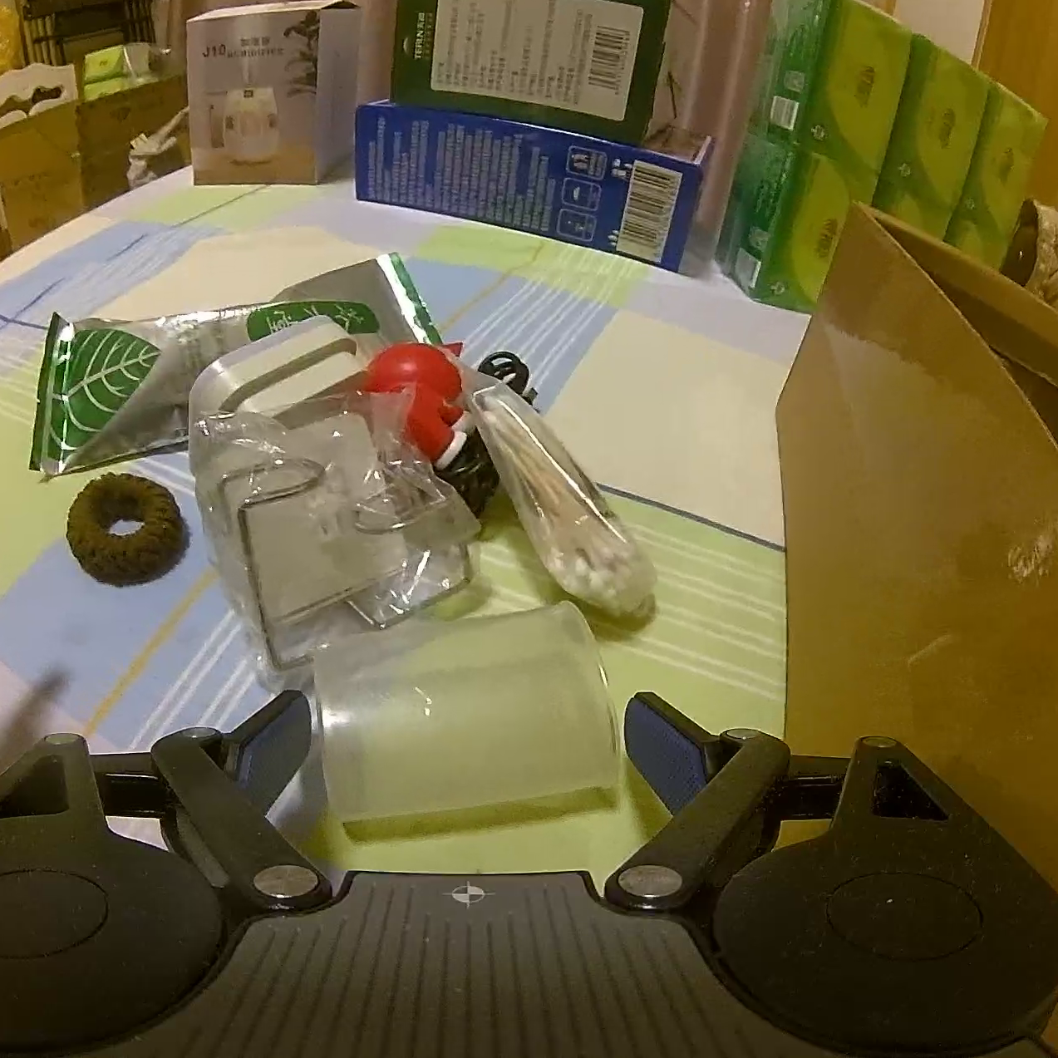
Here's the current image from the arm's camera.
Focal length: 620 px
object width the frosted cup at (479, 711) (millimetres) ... 44
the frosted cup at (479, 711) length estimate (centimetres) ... 6.4
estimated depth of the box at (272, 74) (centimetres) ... 40.6
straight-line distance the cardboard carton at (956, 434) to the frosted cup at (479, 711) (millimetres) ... 128
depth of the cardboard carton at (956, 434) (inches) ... 4.2
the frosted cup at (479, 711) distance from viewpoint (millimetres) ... 133
